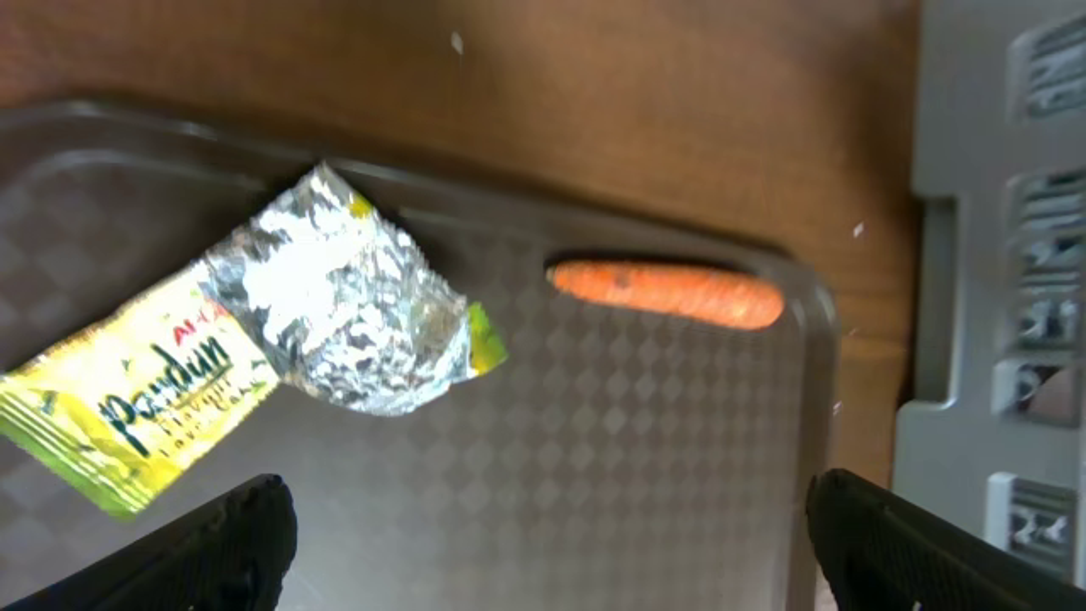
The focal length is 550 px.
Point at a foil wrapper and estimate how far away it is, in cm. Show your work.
Pixel: (326, 285)
Edge pixels: (260, 213), (428, 399)
Apparent size = sqrt((428 - 260)^2 + (399 - 213)^2) = 251 px
Real size ≈ 8.8 cm
Depth = focal length * real size / apparent size = 550 * 8.8 / 251 = 19.3 cm
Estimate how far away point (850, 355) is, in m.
0.372
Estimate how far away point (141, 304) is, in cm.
17.6
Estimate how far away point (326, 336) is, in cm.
19.6
